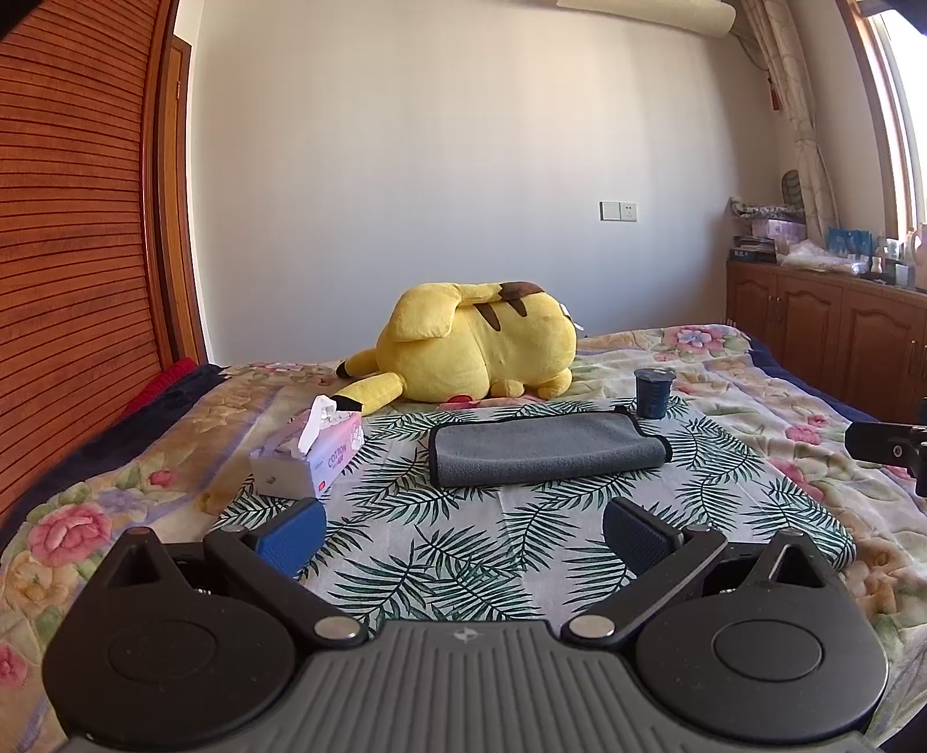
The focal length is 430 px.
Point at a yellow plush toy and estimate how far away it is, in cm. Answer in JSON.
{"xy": [449, 341], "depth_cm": 77.0}
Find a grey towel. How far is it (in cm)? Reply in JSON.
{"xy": [516, 450], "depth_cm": 54.2}
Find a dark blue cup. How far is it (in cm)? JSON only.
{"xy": [654, 383], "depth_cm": 61.0}
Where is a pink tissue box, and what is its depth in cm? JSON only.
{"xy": [288, 476], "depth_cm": 45.5}
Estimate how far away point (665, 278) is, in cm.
176.4
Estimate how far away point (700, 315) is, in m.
1.823
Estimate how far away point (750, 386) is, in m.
0.778
